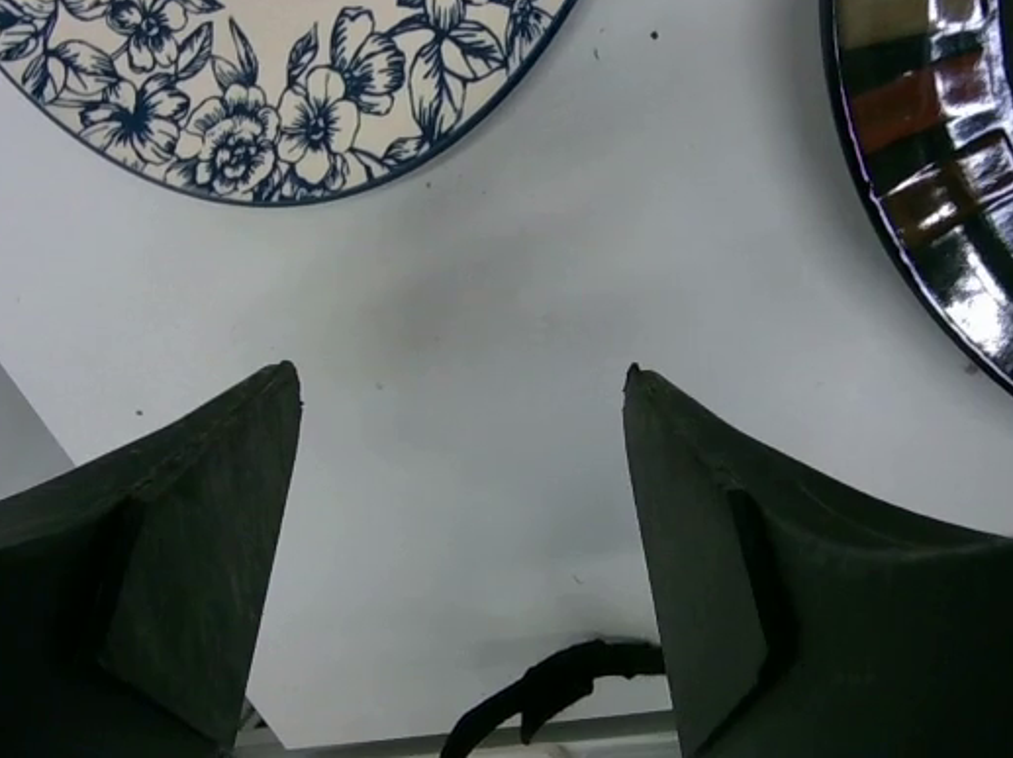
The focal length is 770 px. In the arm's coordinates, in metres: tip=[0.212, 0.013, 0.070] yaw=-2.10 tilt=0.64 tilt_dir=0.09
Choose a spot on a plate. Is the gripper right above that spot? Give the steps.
Plate: pixel (267, 12)
Going straight down, the gripper lands at: (568, 275)
Offset right in the image: about -0.082 m
Offset up in the image: about 0.067 m
Image right, in the arm's axes = (cos(yaw), sin(yaw)) = (cos(-2.10), sin(-2.10)) = (-0.505, -0.863)
Image up, in the arm's axes = (-sin(yaw), cos(yaw)) = (0.863, -0.505)
Move = offset right * image right + offset up * image up = -0.082 * (-0.505, -0.863) + 0.067 * (0.863, -0.505) = (0.099, 0.037) m
Target = tip + move = (0.212, 0.013) + (0.099, 0.037) = (0.311, 0.050) m
Distance to move = sqrt(0.099^2 + 0.037^2) = 0.106 m
Lined up (within 0.02 m)? 0.106 >= 0.02, so no
